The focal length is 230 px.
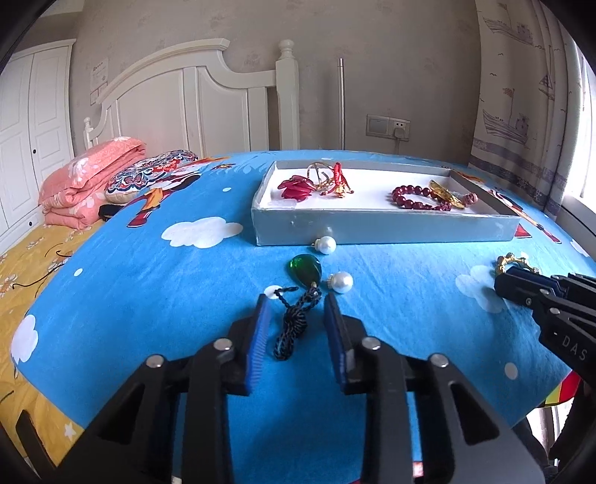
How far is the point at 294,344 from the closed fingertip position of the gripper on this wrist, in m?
0.025

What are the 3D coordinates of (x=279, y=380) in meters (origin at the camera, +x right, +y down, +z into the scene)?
(-0.008, 0.064, 0.095)

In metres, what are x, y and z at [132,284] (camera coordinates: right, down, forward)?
(-0.133, 0.031, 0.149)

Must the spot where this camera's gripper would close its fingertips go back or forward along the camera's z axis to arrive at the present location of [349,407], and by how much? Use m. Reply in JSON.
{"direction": "back", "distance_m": 0.050}

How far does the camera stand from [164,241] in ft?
0.666

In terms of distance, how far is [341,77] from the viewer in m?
0.628

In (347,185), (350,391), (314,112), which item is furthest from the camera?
(314,112)

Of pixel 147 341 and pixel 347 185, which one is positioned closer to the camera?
pixel 147 341

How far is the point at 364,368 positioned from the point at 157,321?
0.407 ft

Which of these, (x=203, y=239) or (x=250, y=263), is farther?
(x=203, y=239)

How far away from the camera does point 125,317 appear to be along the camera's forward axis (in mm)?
120

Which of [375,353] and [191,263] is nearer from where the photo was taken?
[375,353]

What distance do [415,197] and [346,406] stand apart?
26.7 centimetres

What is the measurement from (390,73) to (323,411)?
0.978 meters

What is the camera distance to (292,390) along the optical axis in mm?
90

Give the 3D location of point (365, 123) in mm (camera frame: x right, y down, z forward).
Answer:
(266, -472, 773)

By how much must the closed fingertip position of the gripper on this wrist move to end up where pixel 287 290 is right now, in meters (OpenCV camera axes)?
(-0.006, -0.006, 0.015)

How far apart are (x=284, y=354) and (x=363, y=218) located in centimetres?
11.5

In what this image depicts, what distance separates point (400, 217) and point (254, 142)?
2.739 ft

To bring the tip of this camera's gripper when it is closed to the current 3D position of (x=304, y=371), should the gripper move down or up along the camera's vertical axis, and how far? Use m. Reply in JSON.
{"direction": "down", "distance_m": 0.026}

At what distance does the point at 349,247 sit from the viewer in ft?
0.604

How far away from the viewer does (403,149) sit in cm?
78.9

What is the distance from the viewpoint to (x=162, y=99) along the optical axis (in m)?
0.803

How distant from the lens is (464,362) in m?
0.088

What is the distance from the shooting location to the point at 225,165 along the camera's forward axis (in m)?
0.427

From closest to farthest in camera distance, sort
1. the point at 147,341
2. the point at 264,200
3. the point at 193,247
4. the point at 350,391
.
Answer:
the point at 350,391
the point at 147,341
the point at 193,247
the point at 264,200

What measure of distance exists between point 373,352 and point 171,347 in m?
0.105
